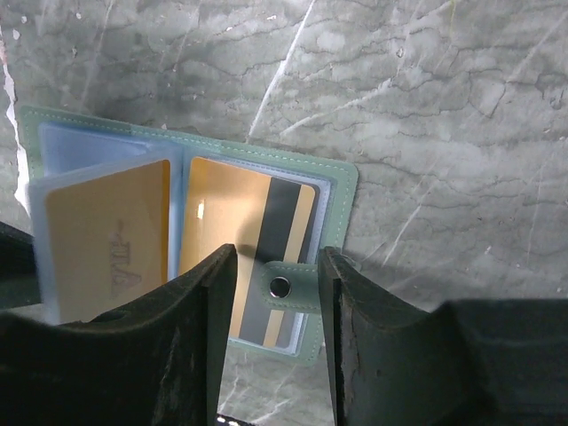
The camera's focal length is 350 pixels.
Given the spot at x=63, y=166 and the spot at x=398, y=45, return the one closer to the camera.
the spot at x=398, y=45
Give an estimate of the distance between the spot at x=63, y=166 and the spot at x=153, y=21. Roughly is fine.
0.09 m
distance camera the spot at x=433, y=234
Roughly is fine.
0.14 m
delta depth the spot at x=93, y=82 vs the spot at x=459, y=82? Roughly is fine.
0.03 m
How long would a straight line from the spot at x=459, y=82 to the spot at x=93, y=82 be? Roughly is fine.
0.15 m
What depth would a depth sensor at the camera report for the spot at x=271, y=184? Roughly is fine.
0.15 m
